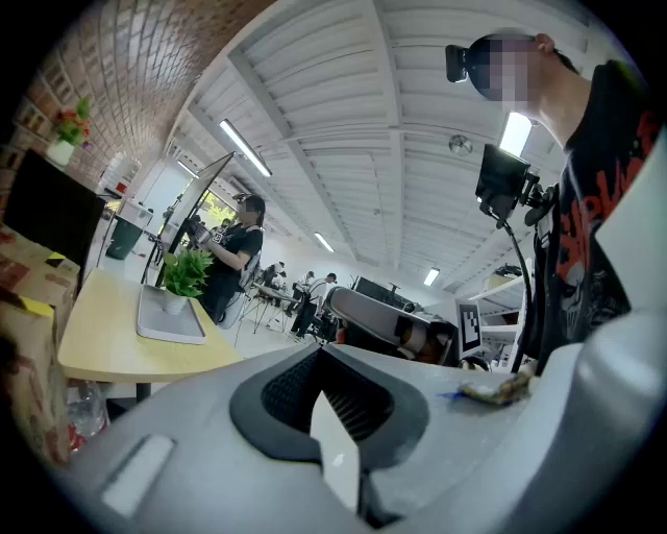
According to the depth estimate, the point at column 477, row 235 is 2.01 m from the camera.
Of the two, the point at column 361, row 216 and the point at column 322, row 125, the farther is the point at column 361, row 216.
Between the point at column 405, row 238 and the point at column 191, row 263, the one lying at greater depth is the point at column 405, row 238.
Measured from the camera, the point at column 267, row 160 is 2.69 m away.
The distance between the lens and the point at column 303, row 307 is 3.17 m.
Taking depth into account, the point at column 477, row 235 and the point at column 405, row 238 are 1.44 m apart.
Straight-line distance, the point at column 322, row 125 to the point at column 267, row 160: 1.65 m.
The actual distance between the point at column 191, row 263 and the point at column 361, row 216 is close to 3.21 m.
